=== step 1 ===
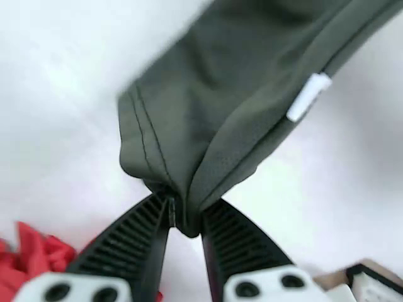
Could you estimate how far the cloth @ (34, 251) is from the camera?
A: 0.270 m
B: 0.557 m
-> A
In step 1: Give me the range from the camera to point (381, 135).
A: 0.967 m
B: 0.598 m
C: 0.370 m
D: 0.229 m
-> D
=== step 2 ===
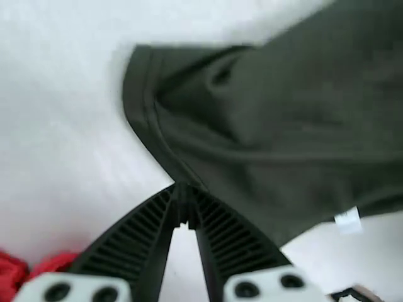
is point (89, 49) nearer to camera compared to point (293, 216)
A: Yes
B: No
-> A
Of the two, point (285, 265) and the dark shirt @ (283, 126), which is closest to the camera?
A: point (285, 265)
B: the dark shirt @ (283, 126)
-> A
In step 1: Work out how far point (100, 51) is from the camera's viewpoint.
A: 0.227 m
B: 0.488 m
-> A
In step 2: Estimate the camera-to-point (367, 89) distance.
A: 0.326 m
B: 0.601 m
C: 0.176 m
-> C
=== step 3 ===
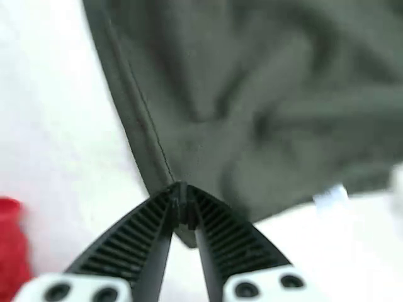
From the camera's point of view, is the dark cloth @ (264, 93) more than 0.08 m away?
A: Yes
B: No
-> A
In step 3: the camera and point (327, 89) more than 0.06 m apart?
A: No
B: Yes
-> B
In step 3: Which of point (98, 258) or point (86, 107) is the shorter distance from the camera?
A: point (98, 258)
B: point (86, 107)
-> A
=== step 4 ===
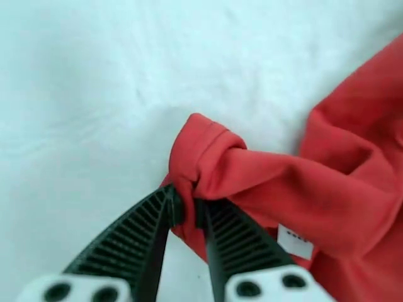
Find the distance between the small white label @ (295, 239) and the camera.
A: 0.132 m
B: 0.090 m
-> A
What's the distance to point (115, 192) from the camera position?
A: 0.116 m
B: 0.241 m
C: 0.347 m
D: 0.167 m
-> D
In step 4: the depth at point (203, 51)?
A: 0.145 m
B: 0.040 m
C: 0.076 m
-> A
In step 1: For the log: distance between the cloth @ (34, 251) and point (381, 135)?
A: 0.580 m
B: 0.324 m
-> B
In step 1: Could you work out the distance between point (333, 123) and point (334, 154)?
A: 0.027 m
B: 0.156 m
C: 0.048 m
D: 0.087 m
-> A
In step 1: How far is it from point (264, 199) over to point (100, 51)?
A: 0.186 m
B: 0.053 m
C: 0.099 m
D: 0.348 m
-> A
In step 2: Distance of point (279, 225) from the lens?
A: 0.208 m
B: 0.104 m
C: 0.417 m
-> A
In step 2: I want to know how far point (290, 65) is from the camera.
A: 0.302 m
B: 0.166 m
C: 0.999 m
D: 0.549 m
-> B
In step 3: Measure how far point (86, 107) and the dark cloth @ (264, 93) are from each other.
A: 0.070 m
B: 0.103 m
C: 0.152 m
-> B
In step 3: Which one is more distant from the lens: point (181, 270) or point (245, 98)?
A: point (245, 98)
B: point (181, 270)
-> B
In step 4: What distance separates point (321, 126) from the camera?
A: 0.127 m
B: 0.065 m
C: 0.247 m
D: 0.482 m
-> A
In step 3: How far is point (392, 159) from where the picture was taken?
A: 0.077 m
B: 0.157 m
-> B
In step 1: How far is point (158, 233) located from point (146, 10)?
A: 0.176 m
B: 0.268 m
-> A
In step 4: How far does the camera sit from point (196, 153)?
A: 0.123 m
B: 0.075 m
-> A
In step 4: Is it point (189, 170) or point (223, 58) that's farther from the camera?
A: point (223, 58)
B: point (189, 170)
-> A
